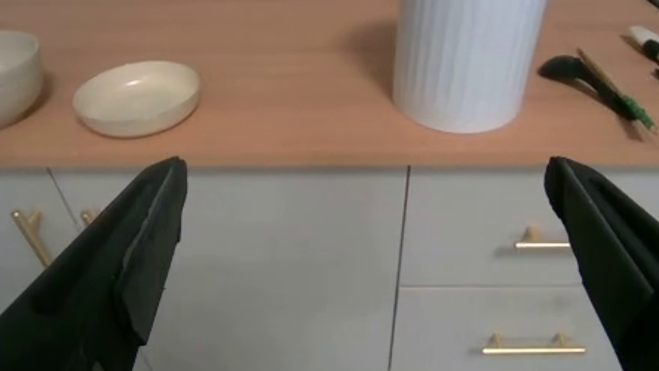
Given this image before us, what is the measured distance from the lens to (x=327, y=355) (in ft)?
2.472

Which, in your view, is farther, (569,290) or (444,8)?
(569,290)

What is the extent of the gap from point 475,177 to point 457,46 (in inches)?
5.47

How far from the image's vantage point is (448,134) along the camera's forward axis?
49.5 cm

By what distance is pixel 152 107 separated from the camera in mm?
547

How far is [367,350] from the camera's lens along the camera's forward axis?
74.2 centimetres

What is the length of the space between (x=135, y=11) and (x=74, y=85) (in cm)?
25.6

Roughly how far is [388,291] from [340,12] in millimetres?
431

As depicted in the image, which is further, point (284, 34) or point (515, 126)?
point (284, 34)

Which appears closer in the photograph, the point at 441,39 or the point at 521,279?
the point at 441,39

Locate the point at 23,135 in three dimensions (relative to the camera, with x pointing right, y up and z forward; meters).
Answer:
(-0.324, 0.053, 0.513)

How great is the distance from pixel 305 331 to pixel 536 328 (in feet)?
1.098

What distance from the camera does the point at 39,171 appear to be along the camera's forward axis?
515 mm

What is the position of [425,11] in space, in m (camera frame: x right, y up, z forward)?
(0.088, 0.160, 0.443)

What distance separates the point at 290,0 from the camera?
0.809 meters

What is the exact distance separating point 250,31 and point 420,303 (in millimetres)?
456

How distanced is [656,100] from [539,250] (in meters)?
0.215

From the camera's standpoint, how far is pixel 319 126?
19.94 inches

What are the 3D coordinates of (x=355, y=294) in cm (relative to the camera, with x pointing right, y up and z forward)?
(3.5, -14.5, 64.6)

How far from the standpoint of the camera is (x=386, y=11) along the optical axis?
0.757 m

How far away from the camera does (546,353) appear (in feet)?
2.330
